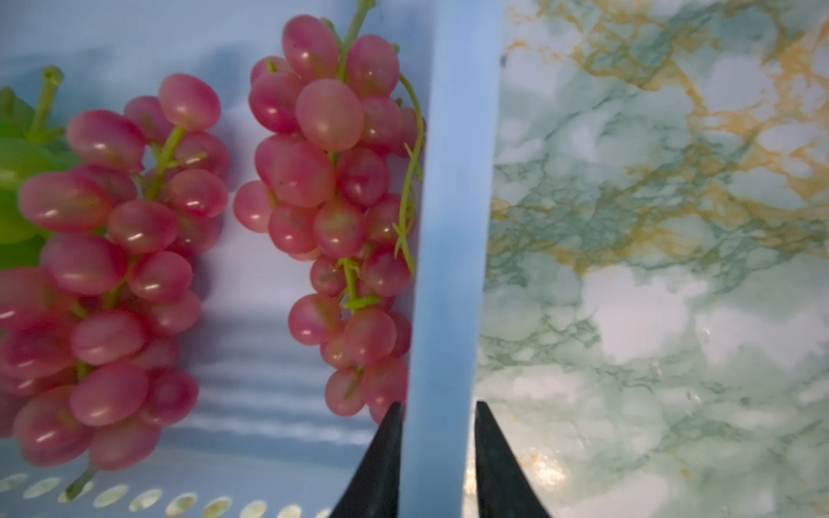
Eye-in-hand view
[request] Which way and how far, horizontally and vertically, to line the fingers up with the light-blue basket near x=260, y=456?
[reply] left by 7.9 centimetres, down by 4.9 centimetres
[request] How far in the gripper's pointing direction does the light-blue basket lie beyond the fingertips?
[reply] 1.6 centimetres
